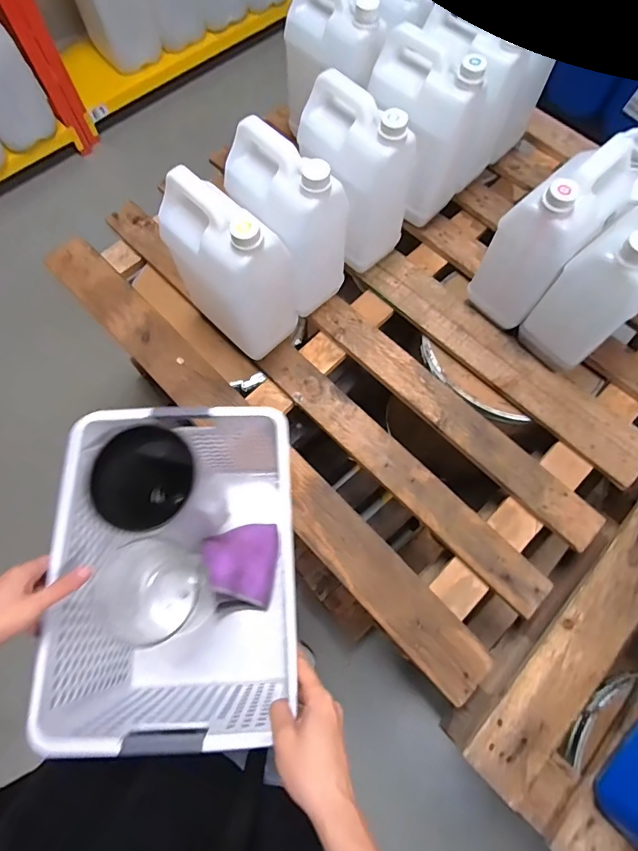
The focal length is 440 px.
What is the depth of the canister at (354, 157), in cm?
78.9
